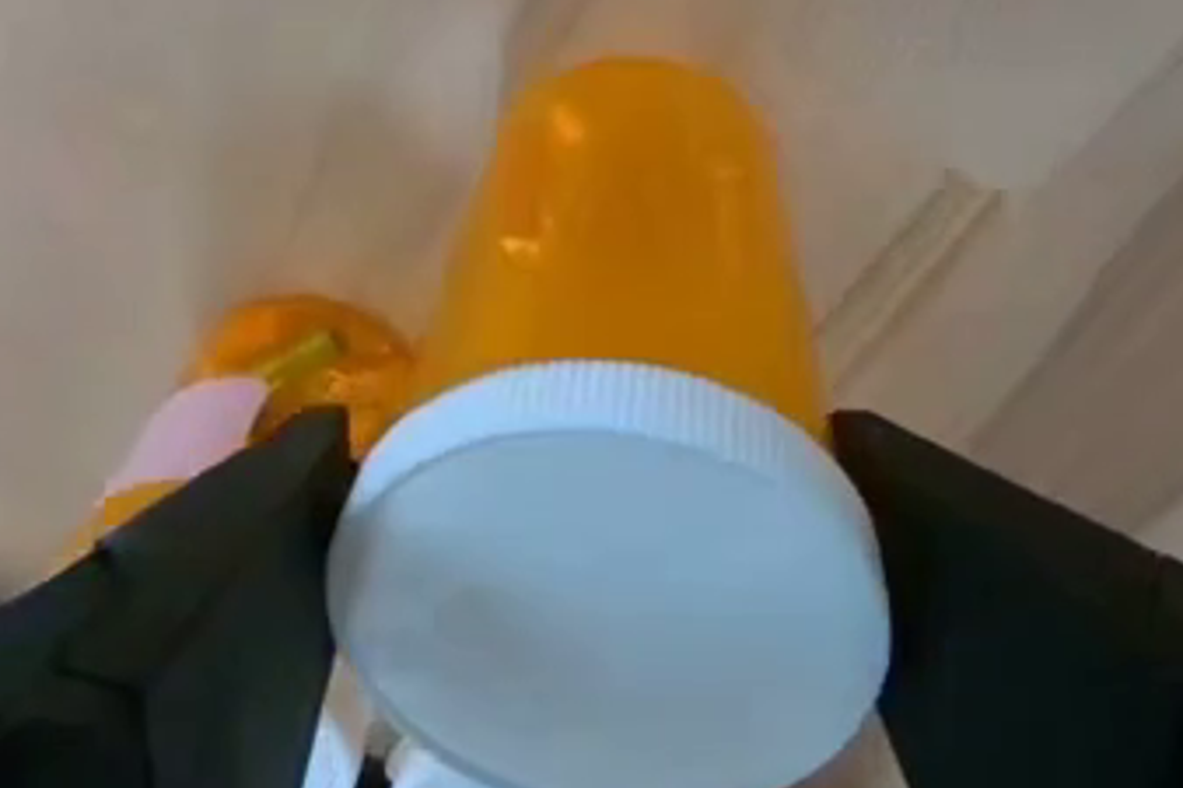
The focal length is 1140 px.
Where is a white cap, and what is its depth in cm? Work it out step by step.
Pixel: (610, 590)
Opposite edges: (330, 588), (880, 588)
Size in the image = 880 − 330 = 550 px
Real size ≈ 4.0 cm
Depth = focal length × real size ÷ size in the image = 1140 × 4.0 ÷ 550 = 8.3 cm
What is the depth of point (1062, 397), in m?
0.179
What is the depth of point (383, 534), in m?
0.083
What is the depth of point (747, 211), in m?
0.119
